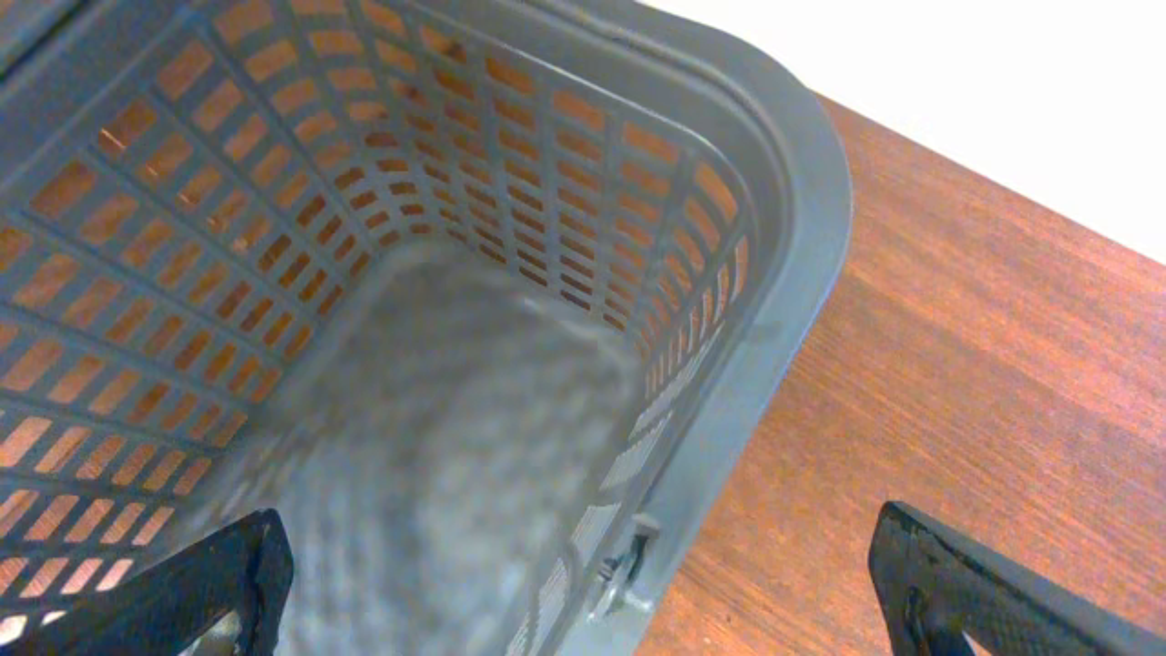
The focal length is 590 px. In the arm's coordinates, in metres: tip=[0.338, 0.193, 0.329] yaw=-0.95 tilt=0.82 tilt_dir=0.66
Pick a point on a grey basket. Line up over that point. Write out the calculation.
Grey basket: at (257, 139)
Spot straight below the gripper: (590, 546)
Error right in the image ≈ -0.188 m
Error up in the image ≈ 0.210 m
Image right, in the arm's axes = (cos(yaw), sin(yaw)) = (cos(-0.95), sin(-0.95)) = (0.582, -0.813)
Image up, in the arm's axes = (-sin(yaw), cos(yaw)) = (0.813, 0.582)
Move = error right × image right + error up × image up = -0.188 × (0.582, -0.813) + 0.210 × (0.813, 0.582) = (0.061, 0.275) m
Goal = tip + move = (0.338, 0.193) + (0.061, 0.275) = (0.399, 0.468) m
Distance to move = √(0.061² + 0.275²) = 0.282 m
Lined up before moving (within 0.02 m)? 0.282 ≥ 0.02, so no
